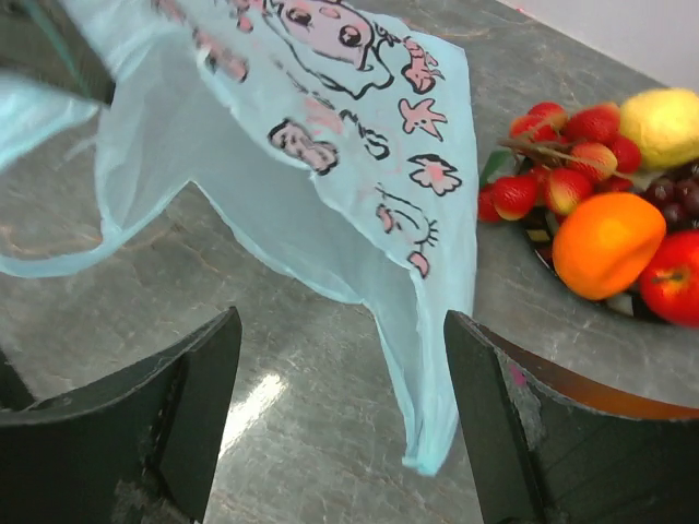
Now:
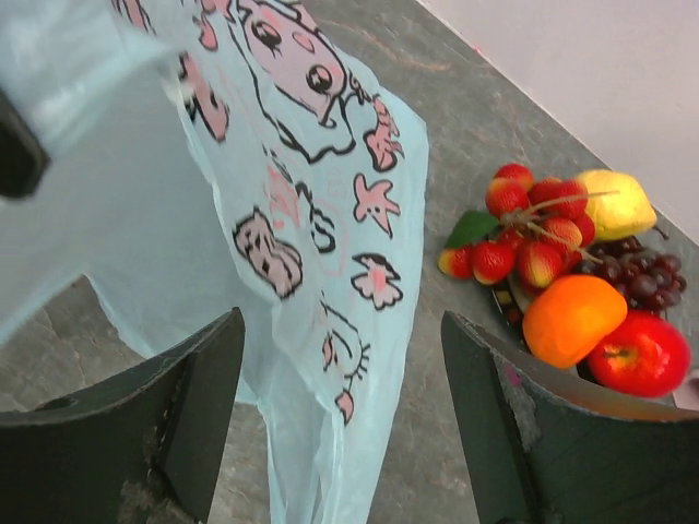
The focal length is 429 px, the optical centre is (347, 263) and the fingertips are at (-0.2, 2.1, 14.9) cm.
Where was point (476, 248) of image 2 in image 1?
[495, 185]
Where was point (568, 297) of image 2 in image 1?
[590, 217]
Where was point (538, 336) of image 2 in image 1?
[564, 262]
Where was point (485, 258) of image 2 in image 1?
[504, 193]
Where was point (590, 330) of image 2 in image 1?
[614, 246]
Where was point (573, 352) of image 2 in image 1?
[601, 272]
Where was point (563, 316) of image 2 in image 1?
[582, 235]
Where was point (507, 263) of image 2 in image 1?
[529, 195]
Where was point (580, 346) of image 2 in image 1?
[607, 265]
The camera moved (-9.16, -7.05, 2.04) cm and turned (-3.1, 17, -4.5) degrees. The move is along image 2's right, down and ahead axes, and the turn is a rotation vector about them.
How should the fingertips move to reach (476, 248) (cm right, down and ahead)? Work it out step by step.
Match in image 1: (495, 185)
Lens distortion: small
Corrected for the turn = (495, 185) rotated by (3.1, -17, 4.5) degrees = (369, 172)
Parallax in x = 369 − 476 = -107 px
Pixels from centre = 369 − 347 = 22 px
Depth = (focal length × move right − pixels from centre × move ahead) ÷ parallax = (429 × (-9.16) − 22 × 2.04) ÷ (-107) = (-3929.64 − 44.88) ÷ (-107) = -3974.52 ÷ (-107) = 37.1 cm
Right of the camera = (x − centre x) × depth ÷ focal length = (476 − 347) × 37.1 ÷ 429 = 11.2 cm
Down from the camera = (y − centre y) × depth ÷ focal length = (248 − 263) × 37.1 ÷ 429 = -1.3 cm
From the fingertips = (right, down, depth) − fingertips = (11.2, -1.3, 37.1) − (-0.2, 2.1, 14.9) = (11.4, -3.4, 22.2) cm
Would the fingertips close on that exact spot? no
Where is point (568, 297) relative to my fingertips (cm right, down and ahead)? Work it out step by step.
Match in image 1: (590, 217)
Lens distortion: small
Corrected for the turn = (590, 217) rotated by (3.1, -17, 4.5) degrees = (447, 212)
Parallax in x = 447 − 568 = -121 px
Pixels from centre = 447 − 347 = 100 px
Depth = (focal length × move right − pixels from centre × move ahead) ÷ parallax = (429 × (-9.16) − 100 × 2.04) ÷ (-121) = (-3929.64 − 204) ÷ (-121) = -4133.64 ÷ (-121) = 34.2 cm
Right of the camera ≈ 17.9 cm
Down from the camera ≈ 2.8 cm
From the fingertips = (right, down, depth) − fingertips = (17.9, 2.8, 34.2) − (-0.2, 2.1, 14.9) = (18.1, 0.7, 19.3) cm
Would the fingertips close on that exact spot? no
